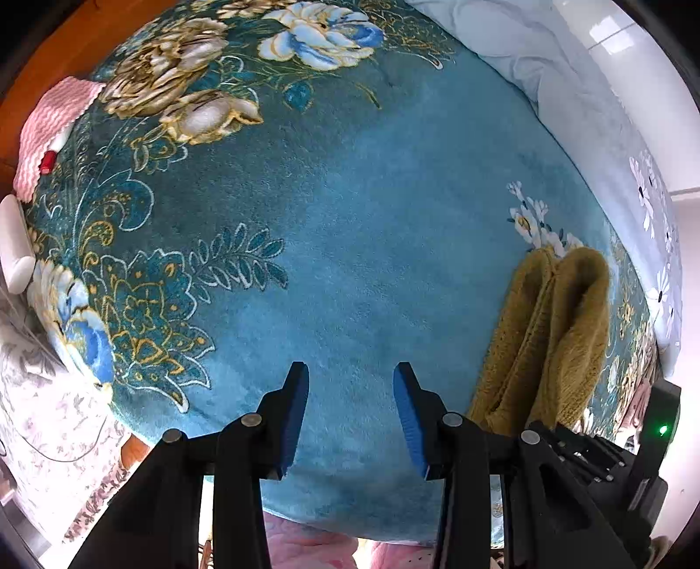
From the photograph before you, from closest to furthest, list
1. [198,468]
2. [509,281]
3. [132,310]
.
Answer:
[198,468]
[132,310]
[509,281]

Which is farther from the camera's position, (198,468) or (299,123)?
(299,123)

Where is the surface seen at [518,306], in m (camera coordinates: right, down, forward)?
(0.208, 0.011, 0.282)

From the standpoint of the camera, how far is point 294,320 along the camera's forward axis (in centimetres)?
25.1

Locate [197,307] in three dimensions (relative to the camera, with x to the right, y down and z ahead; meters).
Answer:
(-0.146, 0.010, 0.233)

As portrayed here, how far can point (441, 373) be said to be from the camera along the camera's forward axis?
28.1cm

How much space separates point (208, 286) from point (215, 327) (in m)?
0.040

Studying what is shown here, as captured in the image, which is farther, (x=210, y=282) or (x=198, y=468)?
(x=210, y=282)

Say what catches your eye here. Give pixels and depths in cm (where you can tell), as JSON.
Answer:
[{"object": "blanket", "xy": [350, 228], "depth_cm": 25.8}, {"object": "pale blue floral quilt", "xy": [591, 123]}, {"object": "pink knitted cloth", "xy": [53, 131]}]

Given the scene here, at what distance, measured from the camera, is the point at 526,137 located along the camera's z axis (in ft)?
0.985

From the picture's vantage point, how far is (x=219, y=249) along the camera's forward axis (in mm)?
236

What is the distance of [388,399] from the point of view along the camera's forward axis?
27.0 centimetres

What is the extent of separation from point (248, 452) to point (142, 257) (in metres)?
0.257

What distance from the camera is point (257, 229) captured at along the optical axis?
0.242 meters

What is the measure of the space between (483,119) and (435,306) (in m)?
0.281

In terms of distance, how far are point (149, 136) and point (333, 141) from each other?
22.8 centimetres

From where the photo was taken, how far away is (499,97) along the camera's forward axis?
0.955 ft

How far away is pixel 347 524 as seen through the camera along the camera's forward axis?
0.860ft
